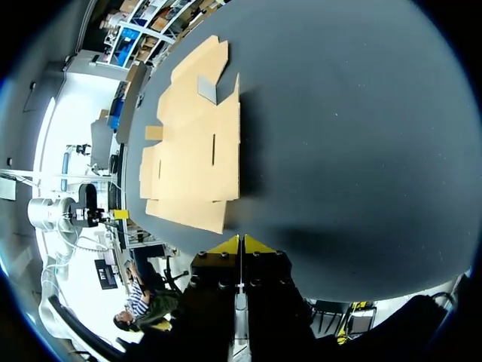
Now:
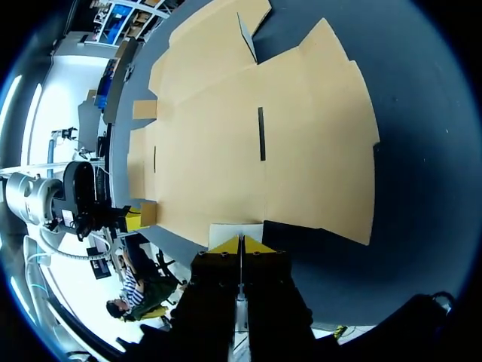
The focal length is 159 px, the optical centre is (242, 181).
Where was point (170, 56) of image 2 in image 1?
[172, 91]
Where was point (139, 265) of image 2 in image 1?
[146, 278]
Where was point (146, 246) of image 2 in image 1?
[154, 261]
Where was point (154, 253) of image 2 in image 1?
[161, 268]
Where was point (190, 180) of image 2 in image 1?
[181, 181]
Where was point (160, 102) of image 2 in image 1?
[165, 128]
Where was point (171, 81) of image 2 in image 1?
[172, 113]
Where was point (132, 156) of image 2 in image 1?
[144, 168]
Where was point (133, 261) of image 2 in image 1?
[140, 273]
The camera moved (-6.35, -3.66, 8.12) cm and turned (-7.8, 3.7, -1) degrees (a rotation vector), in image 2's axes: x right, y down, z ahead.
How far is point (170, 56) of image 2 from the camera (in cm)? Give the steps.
Same point in image 1: (172, 91)
Lens distortion: too large to triangulate
Estimated depth ~ 21.6 cm
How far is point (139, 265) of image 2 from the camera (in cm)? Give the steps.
Same point in image 1: (146, 278)
Lens distortion: too large to triangulate
Estimated depth ~ 126.5 cm
